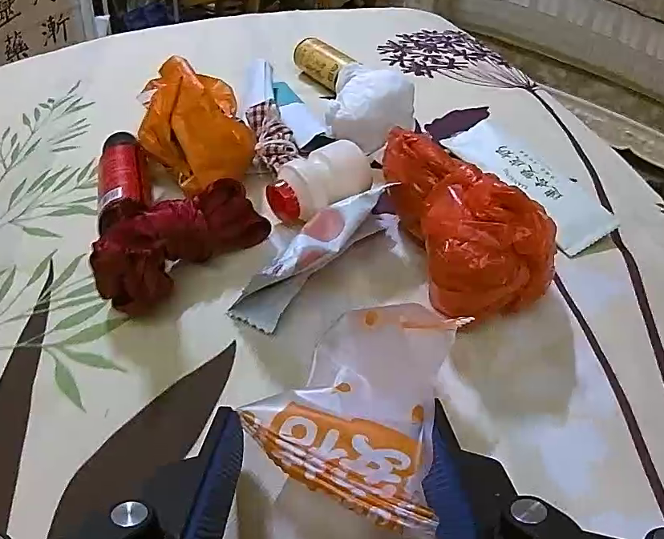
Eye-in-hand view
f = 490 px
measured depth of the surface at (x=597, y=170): 234 millimeters.
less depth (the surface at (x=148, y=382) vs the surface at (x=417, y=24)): The surface at (x=148, y=382).
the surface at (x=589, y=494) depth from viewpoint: 116 millimeters.
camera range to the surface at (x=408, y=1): 1492 millimeters.
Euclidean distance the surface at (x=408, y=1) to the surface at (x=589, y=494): 1702 millimeters.
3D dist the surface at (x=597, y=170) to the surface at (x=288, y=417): 215 millimeters.
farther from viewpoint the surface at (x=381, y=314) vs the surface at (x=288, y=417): The surface at (x=381, y=314).
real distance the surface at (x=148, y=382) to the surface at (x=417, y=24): 386 millimeters.
